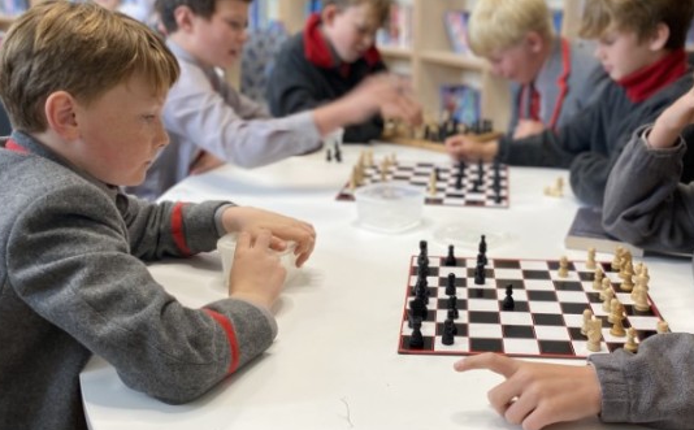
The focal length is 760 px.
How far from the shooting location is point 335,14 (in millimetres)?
3002

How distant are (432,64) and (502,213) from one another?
2901 millimetres

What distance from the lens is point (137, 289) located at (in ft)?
3.48

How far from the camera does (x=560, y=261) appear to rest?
1493mm

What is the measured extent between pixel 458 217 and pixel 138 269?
37.8 inches

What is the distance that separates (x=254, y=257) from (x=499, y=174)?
1.11m

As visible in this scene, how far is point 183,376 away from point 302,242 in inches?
19.9

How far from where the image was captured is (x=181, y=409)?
1.05 meters

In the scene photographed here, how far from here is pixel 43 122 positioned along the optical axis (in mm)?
1163

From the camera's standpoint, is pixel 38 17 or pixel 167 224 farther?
pixel 167 224

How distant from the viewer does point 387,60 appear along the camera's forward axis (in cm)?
510

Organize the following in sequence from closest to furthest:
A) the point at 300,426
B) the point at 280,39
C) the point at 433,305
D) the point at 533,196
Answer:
the point at 300,426 → the point at 433,305 → the point at 533,196 → the point at 280,39

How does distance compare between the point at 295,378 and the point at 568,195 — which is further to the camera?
the point at 568,195

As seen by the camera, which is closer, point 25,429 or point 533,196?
point 25,429

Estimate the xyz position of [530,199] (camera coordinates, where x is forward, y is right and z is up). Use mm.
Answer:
(2026, 501, 42)

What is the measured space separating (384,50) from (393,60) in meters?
0.19

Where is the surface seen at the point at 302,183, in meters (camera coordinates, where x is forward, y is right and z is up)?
(2.20, -0.13, 0.09)

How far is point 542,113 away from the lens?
9.35 feet

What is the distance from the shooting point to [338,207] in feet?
6.44

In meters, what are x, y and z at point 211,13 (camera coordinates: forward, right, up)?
(2.36, -0.41, 0.62)

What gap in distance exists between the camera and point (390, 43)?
5.02 m

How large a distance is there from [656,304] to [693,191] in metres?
0.37

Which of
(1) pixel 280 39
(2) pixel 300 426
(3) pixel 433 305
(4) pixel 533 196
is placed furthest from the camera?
(1) pixel 280 39
